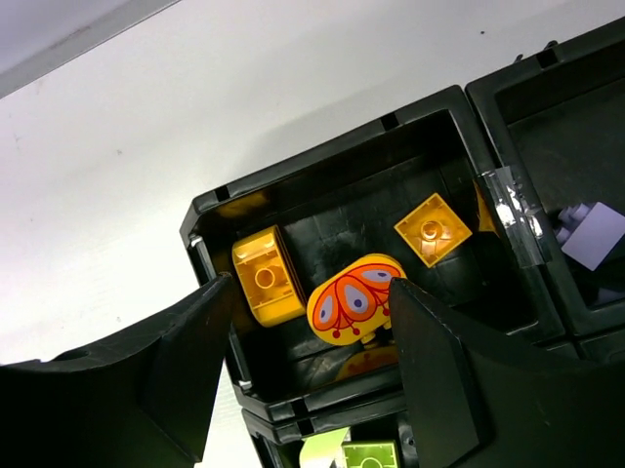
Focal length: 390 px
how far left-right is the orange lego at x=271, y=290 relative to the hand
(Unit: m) Probably 0.024 meters left.
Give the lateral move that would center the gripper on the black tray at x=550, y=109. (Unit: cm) 14.5 centimeters right.
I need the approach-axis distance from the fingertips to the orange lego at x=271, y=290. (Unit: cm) I'd say 5.0 centimeters.
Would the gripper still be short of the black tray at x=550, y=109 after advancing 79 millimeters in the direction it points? yes
